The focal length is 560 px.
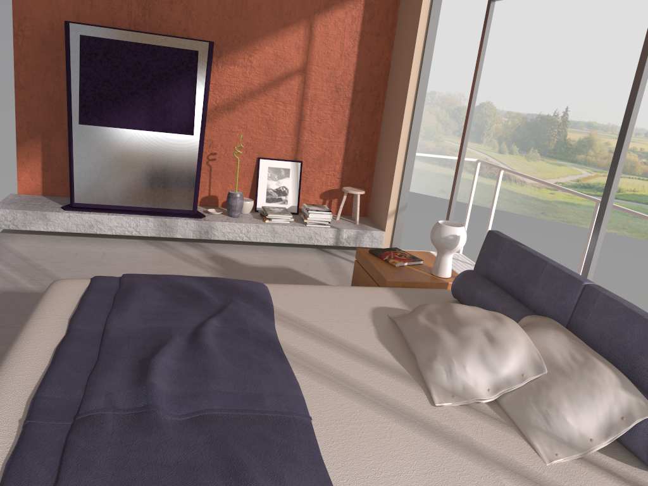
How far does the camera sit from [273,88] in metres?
5.54

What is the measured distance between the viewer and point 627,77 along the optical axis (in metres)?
18.9

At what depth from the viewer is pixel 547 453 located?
6.09 feet

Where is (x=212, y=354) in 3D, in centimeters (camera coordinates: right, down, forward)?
(-42, 42, 212)

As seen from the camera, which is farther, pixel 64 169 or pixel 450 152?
pixel 450 152

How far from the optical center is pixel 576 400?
1969 mm

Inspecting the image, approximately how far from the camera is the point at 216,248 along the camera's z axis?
534 centimetres

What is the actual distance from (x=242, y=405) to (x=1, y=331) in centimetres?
219

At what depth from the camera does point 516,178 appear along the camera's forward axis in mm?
21149

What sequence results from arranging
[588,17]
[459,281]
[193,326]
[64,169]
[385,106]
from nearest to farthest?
1. [193,326]
2. [459,281]
3. [64,169]
4. [385,106]
5. [588,17]

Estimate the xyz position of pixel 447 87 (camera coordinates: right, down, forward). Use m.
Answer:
(4.75, -5.97, 21.55)

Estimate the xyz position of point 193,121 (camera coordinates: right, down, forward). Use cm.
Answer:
(-117, -109, 504)

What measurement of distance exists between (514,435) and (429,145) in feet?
69.4

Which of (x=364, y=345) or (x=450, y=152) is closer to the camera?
(x=364, y=345)

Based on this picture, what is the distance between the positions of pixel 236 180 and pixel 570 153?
17863mm

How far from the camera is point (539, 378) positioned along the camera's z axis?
210cm

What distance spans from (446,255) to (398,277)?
34cm

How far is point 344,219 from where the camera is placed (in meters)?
5.92

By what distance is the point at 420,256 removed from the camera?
12.9 feet

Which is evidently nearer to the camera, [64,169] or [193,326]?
[193,326]

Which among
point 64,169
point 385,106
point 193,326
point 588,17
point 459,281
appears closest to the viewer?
point 193,326

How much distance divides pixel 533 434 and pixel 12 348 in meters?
1.91

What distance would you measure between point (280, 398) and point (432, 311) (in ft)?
3.11
